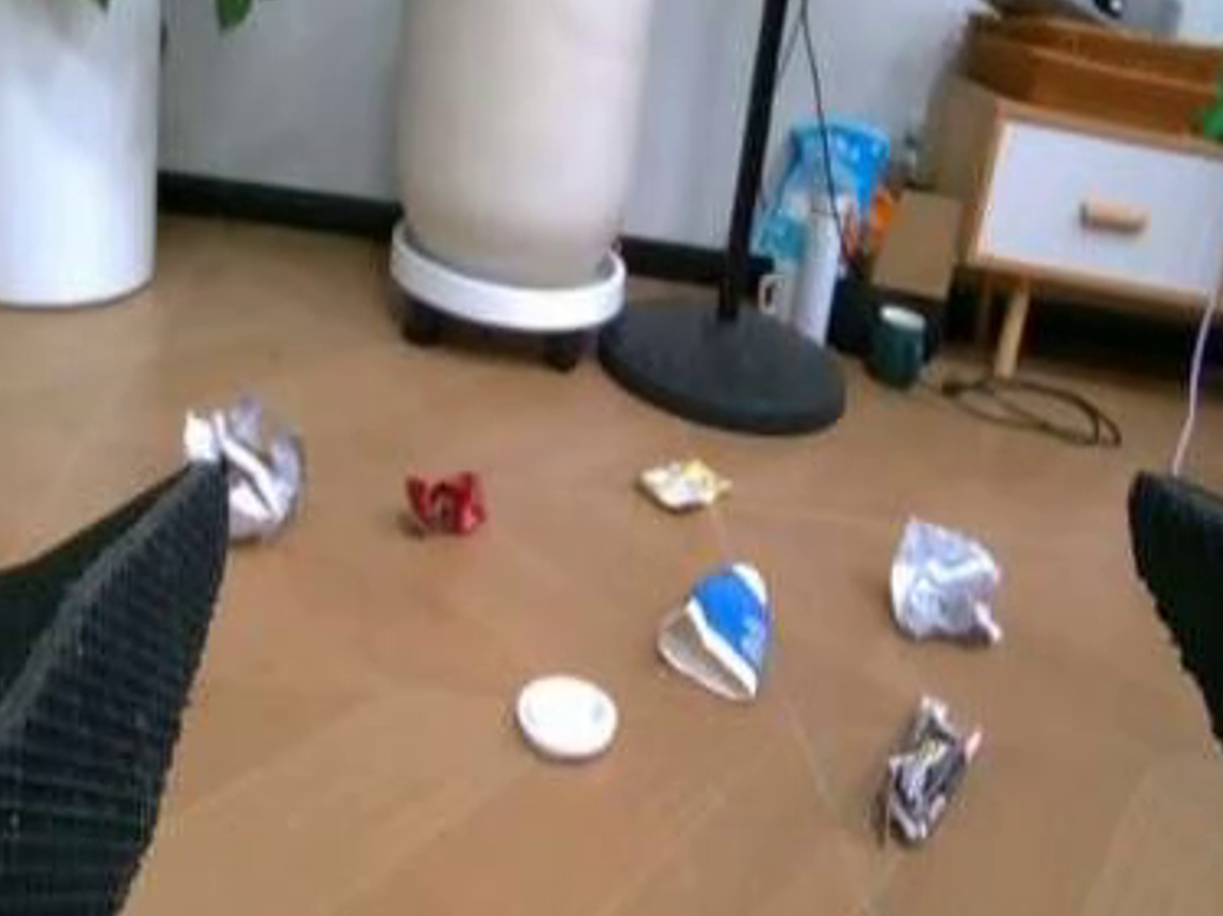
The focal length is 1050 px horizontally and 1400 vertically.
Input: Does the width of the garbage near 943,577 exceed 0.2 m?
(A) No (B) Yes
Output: A
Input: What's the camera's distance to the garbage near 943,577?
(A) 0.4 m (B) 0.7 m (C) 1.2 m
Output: C
